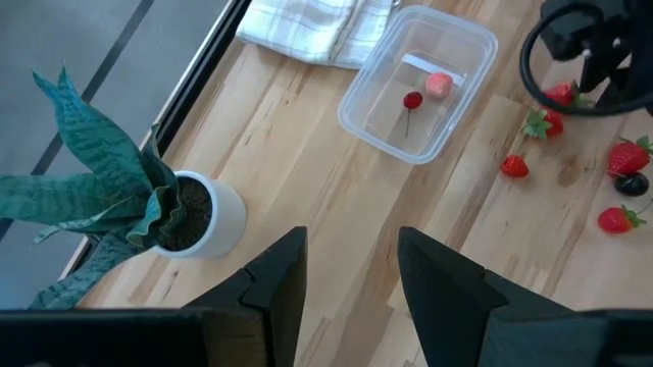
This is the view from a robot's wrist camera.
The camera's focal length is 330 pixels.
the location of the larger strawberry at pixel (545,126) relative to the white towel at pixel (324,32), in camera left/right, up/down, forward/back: 244 mm to the right, 136 mm down and 69 mm back
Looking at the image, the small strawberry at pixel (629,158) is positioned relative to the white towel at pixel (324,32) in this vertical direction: down.
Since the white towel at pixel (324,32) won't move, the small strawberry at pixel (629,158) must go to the left in the image to meet it.
